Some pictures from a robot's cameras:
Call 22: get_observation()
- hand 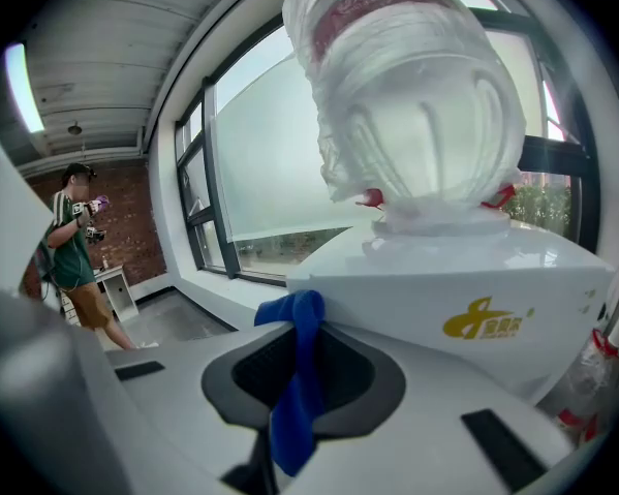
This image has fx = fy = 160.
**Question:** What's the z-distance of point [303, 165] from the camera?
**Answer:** ~33.8 in.

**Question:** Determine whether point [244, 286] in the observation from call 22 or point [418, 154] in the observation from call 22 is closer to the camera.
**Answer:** Point [418, 154] in the observation from call 22.

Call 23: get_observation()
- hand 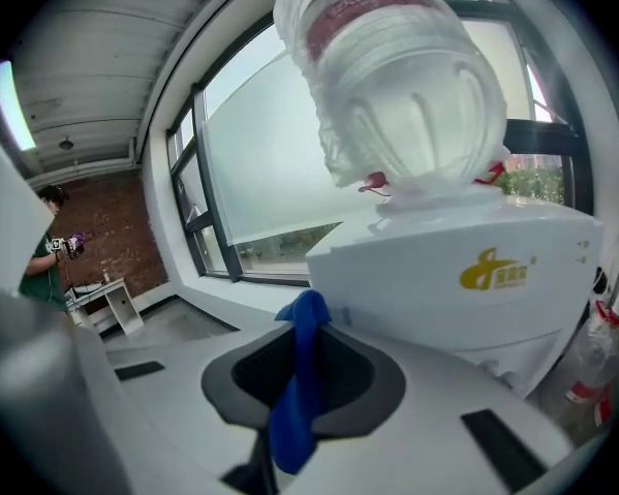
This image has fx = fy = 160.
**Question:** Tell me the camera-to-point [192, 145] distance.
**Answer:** ~50.3 in.

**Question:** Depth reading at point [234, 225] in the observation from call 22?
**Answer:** ~53.9 in.

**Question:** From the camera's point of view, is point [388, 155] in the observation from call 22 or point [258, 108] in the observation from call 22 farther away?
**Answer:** Point [258, 108] in the observation from call 22.

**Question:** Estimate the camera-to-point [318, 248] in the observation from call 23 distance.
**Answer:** ~5.4 in.

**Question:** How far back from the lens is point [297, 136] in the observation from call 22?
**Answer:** ~32.2 in.

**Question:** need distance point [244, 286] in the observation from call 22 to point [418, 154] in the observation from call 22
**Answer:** ~54.0 in.

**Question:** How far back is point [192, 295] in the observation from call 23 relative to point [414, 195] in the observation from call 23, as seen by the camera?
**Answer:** ~61.1 in.

